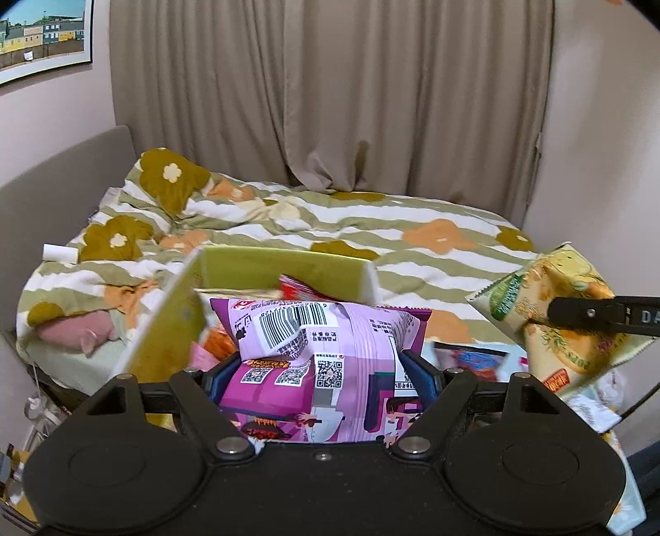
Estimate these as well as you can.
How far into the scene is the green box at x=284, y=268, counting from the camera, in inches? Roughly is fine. 17
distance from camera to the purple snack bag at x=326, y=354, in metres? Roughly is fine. 0.12
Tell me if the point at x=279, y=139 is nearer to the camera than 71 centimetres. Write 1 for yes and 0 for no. 0
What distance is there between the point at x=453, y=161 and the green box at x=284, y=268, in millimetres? 1242
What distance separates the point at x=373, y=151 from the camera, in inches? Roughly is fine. 49
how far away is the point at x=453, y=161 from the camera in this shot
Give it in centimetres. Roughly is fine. 130
